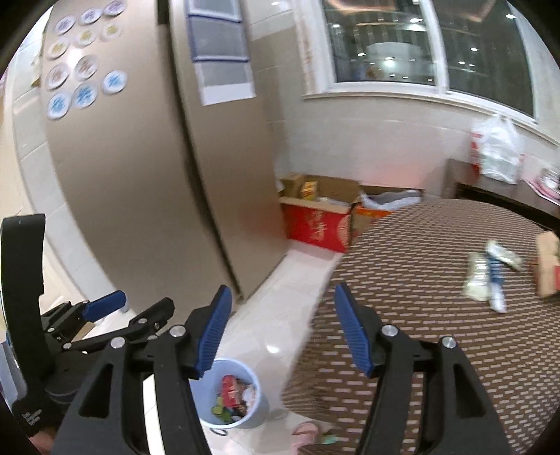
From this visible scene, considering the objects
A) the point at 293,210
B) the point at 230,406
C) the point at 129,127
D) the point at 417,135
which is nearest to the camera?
the point at 129,127

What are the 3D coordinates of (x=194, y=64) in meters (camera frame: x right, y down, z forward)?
(-0.302, -0.585, 0.526)

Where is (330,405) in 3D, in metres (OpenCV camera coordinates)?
(0.038, 0.131, 0.124)

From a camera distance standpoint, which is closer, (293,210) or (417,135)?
(417,135)

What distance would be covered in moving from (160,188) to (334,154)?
0.988m

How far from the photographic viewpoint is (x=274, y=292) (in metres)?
1.110

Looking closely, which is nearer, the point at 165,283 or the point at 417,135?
the point at 165,283

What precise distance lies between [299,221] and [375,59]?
113.4 cm

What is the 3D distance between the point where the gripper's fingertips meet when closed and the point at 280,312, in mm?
933

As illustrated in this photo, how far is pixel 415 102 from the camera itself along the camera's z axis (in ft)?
2.517

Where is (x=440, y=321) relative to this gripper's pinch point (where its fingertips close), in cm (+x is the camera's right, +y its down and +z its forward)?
(15.2, 4.8, 2.5)

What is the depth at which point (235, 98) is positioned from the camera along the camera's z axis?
728mm

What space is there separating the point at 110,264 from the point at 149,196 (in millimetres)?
241

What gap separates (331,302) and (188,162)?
65.6cm

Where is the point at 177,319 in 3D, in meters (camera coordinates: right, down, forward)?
(-0.414, 0.338, 0.737)

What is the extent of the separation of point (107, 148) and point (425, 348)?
695mm

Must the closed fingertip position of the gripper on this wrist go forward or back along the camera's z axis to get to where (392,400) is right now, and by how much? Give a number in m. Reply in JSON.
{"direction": "back", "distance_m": 0.087}

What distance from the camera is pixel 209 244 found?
31.89 inches

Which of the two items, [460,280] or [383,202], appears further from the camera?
[383,202]

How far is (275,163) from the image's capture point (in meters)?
1.483

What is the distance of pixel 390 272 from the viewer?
0.735ft

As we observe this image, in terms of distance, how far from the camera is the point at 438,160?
84.8 centimetres

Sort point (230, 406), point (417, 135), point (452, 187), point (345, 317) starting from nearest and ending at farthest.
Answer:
point (345, 317) → point (230, 406) → point (452, 187) → point (417, 135)

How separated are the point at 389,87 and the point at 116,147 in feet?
4.189

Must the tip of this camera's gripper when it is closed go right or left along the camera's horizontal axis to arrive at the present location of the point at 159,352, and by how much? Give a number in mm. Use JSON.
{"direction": "left", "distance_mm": 45}

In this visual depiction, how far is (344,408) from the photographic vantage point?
11.8 cm

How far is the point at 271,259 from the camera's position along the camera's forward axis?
1200 mm
